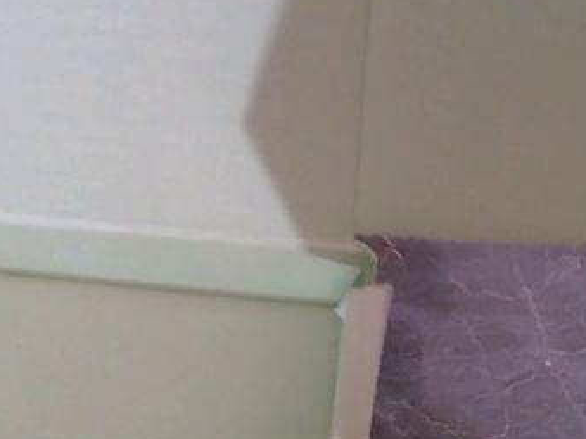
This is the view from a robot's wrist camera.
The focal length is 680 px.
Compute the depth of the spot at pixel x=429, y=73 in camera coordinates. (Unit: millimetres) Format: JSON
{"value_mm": 104}
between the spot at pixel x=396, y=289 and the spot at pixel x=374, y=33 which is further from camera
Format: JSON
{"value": "spot at pixel x=396, y=289"}
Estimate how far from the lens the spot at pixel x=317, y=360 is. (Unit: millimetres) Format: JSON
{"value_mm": 142}
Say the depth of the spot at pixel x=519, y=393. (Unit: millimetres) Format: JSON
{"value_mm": 137}
